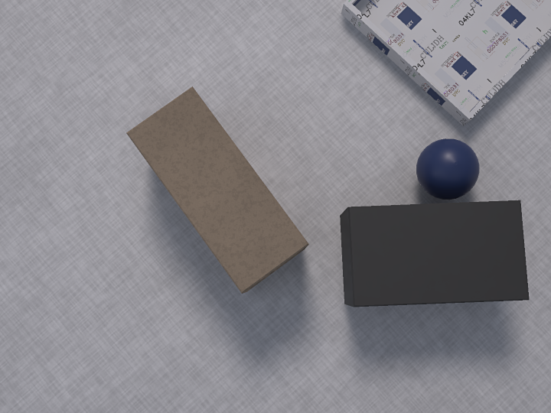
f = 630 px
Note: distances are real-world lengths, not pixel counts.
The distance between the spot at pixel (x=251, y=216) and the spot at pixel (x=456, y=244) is 123 millimetres.
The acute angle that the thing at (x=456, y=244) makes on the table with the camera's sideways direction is 2 degrees.
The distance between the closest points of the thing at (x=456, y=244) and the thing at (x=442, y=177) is 6 millimetres.
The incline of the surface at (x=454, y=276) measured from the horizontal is 0 degrees.
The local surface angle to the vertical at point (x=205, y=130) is 90 degrees.
